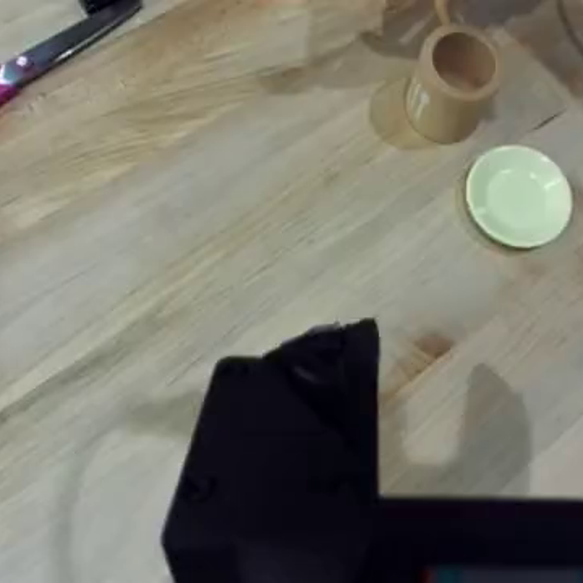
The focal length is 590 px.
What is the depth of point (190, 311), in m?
0.38
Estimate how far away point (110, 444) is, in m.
0.35
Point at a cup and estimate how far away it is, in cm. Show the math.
Pixel: (455, 80)
Edge pixels: (415, 70), (491, 98)
Apparent span = sqrt((491 - 415)^2 + (98 - 70)^2) = 81 px
Real span ≈ 5.6 cm
Depth = focal length * real span / apparent span = 590 * 5.6 / 81 = 40.8 cm
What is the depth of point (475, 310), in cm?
41.0
